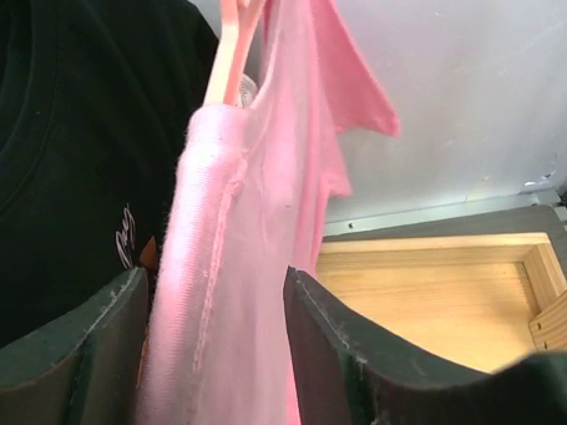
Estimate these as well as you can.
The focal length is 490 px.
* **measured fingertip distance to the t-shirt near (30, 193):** 12.5 cm
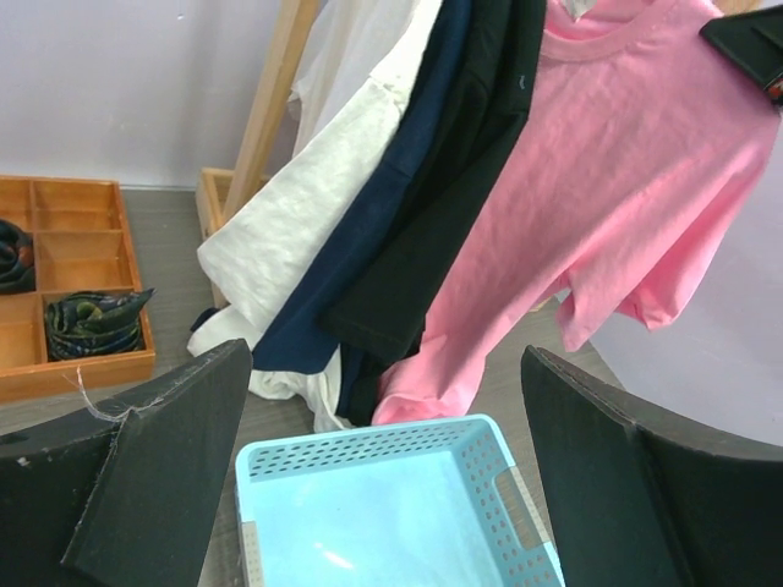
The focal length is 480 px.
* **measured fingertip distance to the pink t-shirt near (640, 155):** 35.4 cm
